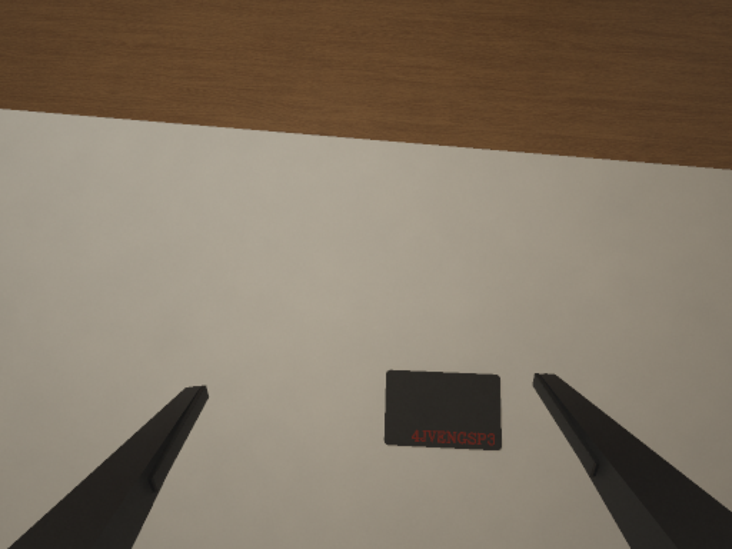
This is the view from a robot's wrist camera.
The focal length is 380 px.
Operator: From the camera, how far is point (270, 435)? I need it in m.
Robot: 0.281 m
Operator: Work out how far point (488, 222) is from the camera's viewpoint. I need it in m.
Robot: 0.307 m
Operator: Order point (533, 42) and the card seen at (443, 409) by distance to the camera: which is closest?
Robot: the card seen at (443, 409)
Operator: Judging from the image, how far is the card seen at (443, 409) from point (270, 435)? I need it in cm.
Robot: 13.1 cm
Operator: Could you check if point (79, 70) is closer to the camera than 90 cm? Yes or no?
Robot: no
